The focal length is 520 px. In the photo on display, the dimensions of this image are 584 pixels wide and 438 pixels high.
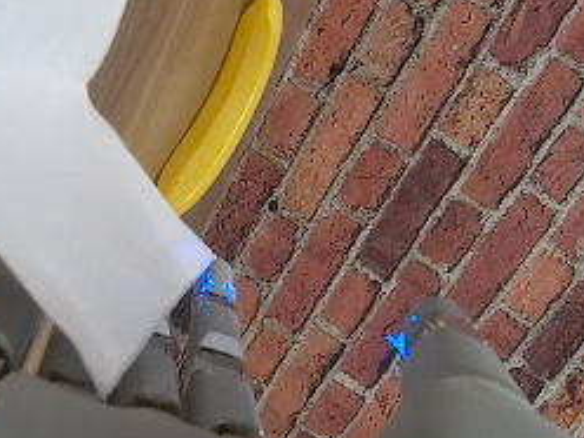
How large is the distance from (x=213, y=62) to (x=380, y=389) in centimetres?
58.9

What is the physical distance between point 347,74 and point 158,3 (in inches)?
21.49

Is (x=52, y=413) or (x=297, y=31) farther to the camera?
(x=297, y=31)

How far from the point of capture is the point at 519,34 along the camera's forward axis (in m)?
0.74

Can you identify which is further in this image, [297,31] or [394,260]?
[394,260]

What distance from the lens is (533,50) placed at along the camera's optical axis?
2.444 feet

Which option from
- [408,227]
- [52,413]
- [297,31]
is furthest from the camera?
[408,227]

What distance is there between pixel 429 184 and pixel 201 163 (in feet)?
1.55

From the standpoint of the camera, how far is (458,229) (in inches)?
30.50

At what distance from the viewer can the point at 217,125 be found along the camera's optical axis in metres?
0.37

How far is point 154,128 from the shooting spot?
304 millimetres

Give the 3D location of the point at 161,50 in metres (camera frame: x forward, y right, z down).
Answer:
(0.256, -0.065, -0.074)

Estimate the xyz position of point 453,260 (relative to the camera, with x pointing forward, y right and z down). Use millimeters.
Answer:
(781, 218, 58)

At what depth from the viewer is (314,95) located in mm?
756

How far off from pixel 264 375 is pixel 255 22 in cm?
55.5

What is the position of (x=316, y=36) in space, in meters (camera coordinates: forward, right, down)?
(0.747, 0.025, -0.221)

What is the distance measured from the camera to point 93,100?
0.665 feet

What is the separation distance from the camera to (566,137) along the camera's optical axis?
759 mm

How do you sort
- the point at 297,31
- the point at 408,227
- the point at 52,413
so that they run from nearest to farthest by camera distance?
1. the point at 52,413
2. the point at 297,31
3. the point at 408,227

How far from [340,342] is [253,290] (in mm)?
149

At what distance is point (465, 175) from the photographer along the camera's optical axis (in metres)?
0.77

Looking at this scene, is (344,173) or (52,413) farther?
(344,173)

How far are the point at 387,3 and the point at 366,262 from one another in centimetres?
31.6
